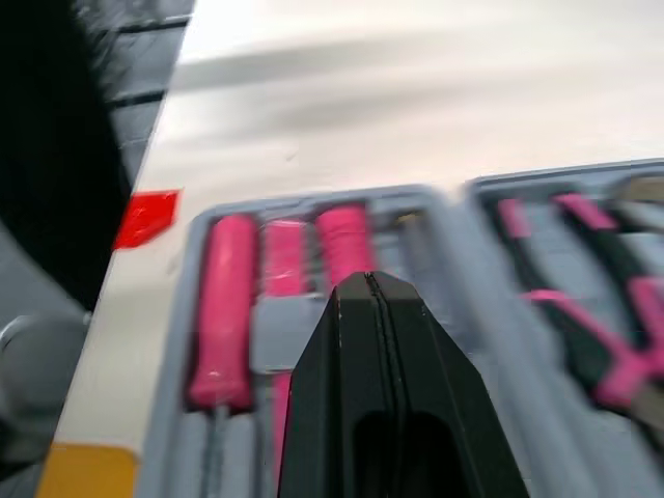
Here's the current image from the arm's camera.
The camera is separated from the surface at <54, 449> by five inches.
From the lens, the surface at <183, 100> is about twelve inches away.
The surface at <626, 392> and the surface at <183, 100> are thirteen inches apart.
Looking through the camera, the surface at <600, 399> is about five inches away.
The surface at <652, 427> has a depth from the camera of four inches.
Of the surface at <478, 228> and the surface at <308, 316>, the lower depth value goes to the surface at <308, 316>.
The distance from the camera to the surface at <626, 392> is five inches.
